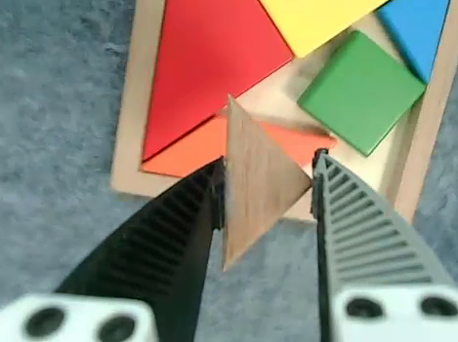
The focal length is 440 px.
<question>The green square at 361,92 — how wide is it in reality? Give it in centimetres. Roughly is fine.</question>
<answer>roughly 4 centimetres</answer>
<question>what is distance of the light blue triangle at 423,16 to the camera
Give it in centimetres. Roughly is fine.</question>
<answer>roughly 16 centimetres</answer>
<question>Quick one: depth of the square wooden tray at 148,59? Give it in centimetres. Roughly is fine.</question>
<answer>roughly 16 centimetres</answer>
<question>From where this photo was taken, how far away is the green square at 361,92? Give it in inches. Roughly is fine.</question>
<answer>roughly 7 inches</answer>
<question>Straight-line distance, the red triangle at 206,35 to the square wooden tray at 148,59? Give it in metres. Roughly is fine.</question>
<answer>roughly 0.02 metres</answer>
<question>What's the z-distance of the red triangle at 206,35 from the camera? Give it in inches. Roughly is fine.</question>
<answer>roughly 6 inches</answer>
